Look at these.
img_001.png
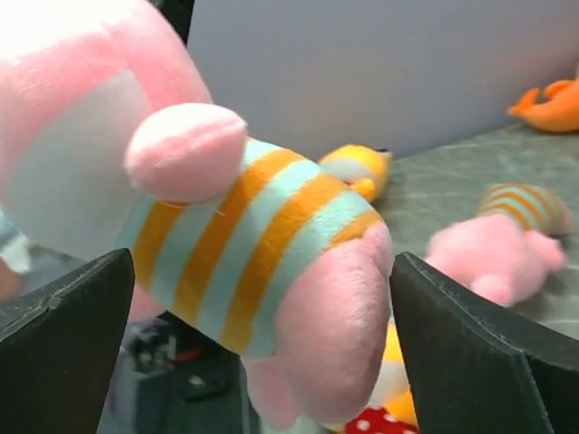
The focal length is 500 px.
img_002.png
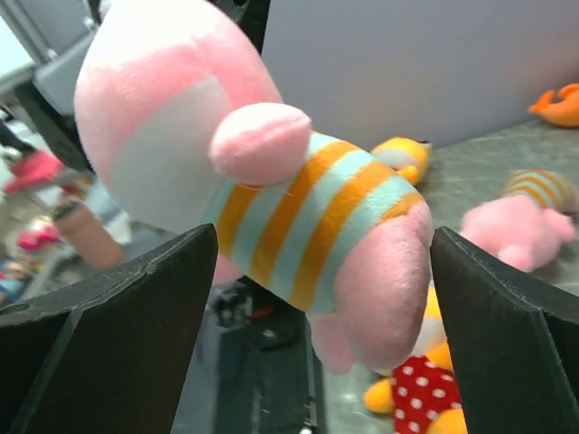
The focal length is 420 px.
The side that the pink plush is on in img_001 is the right.
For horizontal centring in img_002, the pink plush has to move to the left.
